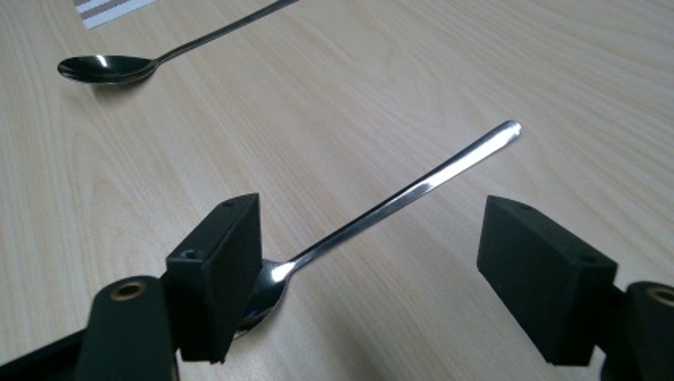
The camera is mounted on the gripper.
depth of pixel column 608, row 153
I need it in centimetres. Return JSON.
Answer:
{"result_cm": 16.2}
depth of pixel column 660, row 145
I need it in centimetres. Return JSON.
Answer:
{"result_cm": 16.2}
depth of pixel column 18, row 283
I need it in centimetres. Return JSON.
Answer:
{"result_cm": 15.6}
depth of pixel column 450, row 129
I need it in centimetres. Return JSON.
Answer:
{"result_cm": 17.8}
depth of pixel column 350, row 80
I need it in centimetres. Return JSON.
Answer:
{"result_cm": 20.2}
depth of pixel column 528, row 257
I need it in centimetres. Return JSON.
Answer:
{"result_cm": 8.0}
